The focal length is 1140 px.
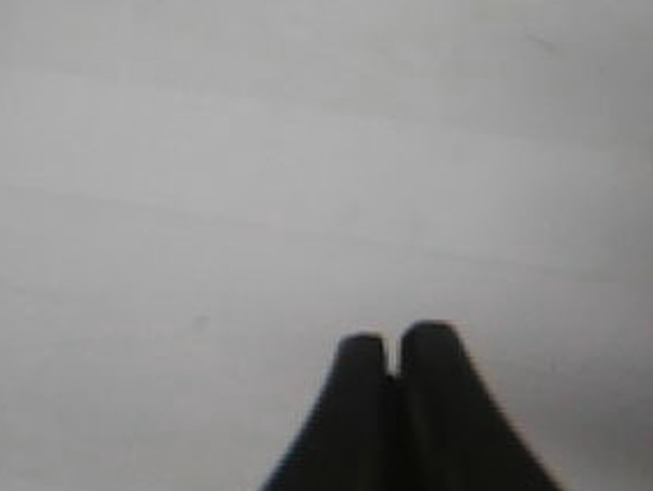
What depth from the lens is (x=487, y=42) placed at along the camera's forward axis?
269 mm

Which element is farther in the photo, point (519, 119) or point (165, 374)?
point (165, 374)

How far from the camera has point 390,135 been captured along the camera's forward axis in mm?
277

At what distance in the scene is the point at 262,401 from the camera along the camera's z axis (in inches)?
11.50

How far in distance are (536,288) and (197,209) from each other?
8.6cm

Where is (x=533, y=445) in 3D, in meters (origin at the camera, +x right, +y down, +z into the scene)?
(0.050, 0.048, 0.283)

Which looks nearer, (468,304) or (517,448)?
(517,448)

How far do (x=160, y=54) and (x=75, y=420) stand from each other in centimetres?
9.5

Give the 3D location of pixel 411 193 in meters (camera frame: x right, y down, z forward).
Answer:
(0.021, -0.013, 0.278)

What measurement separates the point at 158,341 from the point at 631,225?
12.0 centimetres

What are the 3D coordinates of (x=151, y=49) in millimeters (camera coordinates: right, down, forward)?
(-43, -49, 282)

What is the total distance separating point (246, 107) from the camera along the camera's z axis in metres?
0.281

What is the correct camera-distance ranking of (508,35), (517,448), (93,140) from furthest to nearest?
(93,140), (508,35), (517,448)

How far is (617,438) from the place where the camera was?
0.280 m

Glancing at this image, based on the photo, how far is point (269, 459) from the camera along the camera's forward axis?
0.294 metres

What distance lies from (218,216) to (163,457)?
6.2 cm

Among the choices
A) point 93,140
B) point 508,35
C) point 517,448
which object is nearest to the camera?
point 517,448

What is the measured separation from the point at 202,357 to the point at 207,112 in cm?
6.1

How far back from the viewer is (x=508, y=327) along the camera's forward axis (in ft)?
0.917

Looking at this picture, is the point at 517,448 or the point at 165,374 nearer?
the point at 517,448

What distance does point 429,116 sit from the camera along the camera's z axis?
10.80 inches

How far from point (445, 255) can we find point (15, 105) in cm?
11.5

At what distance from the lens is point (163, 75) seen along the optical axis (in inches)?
11.14
